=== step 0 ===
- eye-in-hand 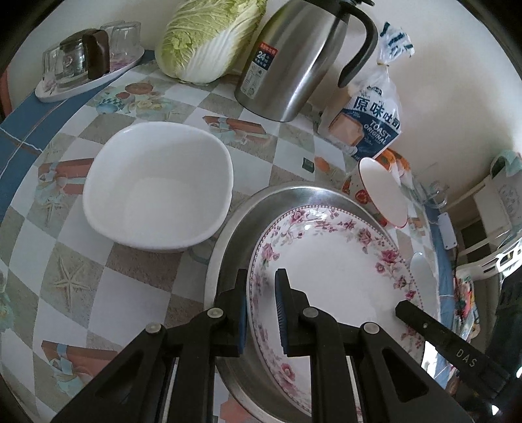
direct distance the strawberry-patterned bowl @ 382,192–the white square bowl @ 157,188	291 mm
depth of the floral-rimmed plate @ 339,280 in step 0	165 mm
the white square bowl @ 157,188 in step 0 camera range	179 mm
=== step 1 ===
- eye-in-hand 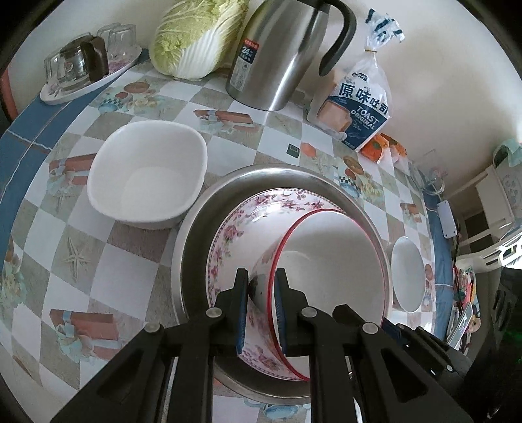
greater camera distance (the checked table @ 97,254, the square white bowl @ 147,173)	the square white bowl
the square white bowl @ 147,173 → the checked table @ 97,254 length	109 mm
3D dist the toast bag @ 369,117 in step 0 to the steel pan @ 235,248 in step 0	309 mm
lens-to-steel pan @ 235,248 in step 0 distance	130 mm
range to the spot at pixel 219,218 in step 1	159 mm
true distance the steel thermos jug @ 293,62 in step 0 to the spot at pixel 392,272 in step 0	298 mm
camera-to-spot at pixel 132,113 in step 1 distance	223 mm
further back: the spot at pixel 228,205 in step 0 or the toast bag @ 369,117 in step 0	the toast bag @ 369,117 in step 0
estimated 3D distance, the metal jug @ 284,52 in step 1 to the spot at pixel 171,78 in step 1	213 mm
